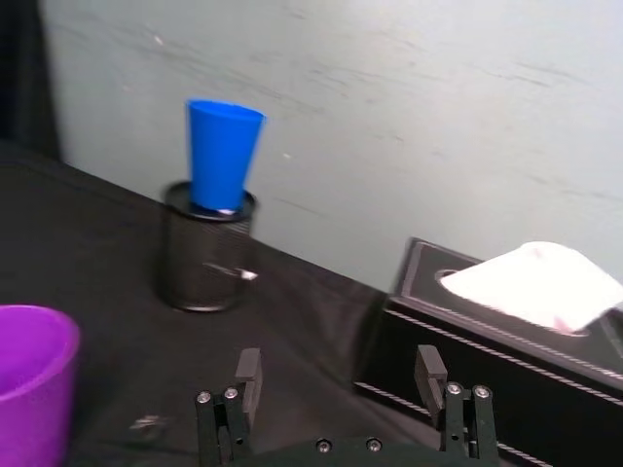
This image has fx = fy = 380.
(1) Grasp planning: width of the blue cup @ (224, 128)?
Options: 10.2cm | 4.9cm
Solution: 4.9cm
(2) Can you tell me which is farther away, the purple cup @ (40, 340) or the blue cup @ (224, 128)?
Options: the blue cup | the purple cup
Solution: the blue cup
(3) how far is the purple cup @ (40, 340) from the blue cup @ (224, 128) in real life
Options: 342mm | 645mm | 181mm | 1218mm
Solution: 181mm
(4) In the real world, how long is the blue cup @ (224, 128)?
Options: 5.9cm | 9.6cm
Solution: 9.6cm
